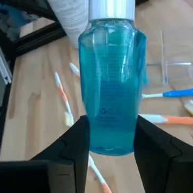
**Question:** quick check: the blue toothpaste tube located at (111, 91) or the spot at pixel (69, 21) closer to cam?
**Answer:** blue toothpaste tube located at (111, 91)

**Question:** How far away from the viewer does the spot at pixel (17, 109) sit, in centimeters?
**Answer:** 42.6

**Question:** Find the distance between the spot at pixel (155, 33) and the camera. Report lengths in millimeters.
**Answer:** 413

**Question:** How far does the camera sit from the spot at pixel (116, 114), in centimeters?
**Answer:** 9.0

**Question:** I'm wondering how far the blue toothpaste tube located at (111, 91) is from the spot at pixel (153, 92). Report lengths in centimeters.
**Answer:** 25.9

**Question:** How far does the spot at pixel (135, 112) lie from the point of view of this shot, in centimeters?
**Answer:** 9.3

